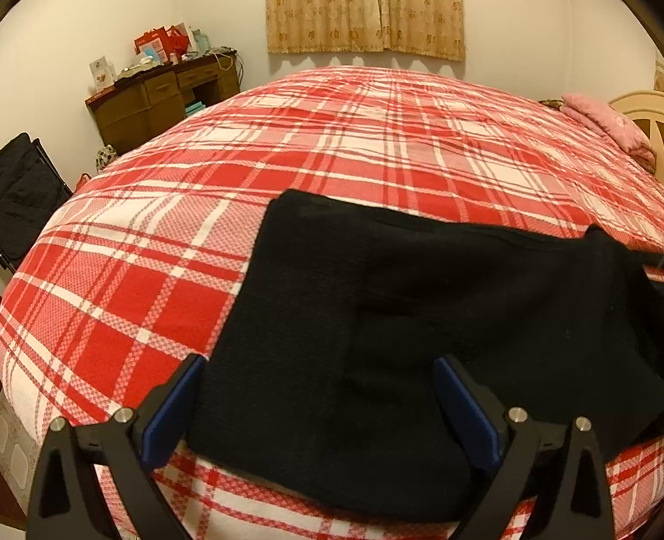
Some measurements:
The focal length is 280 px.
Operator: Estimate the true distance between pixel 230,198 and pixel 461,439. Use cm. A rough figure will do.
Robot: Estimated: 19 cm.
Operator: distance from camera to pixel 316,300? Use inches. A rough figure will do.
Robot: Somewhere near 4 in.
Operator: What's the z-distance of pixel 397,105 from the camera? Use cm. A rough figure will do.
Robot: Its depth is about 41 cm.
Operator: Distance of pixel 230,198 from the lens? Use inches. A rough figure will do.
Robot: Around 7 in.
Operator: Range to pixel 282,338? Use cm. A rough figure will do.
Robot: Roughly 10 cm from the viewpoint.
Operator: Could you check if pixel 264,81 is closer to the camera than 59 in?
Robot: No
